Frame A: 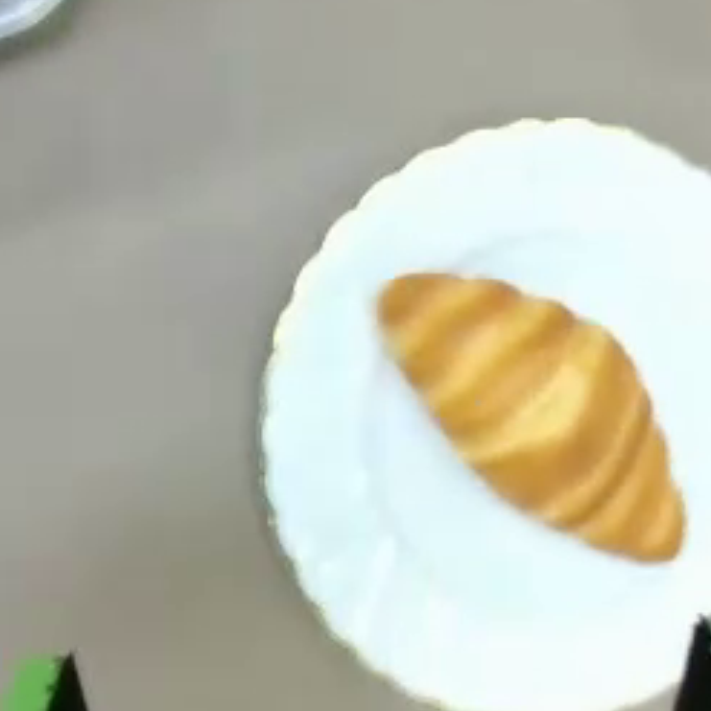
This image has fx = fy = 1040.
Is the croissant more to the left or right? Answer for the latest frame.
right

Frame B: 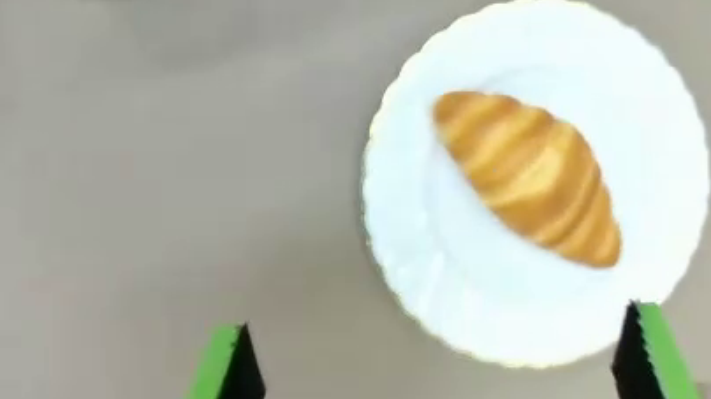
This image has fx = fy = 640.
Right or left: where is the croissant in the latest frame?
right

